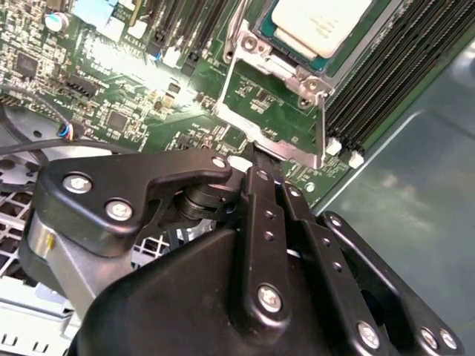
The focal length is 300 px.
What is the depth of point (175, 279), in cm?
6.3
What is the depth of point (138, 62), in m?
0.175
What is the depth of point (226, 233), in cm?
8.6
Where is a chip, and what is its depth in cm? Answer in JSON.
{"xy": [27, 64], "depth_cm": 17.3}
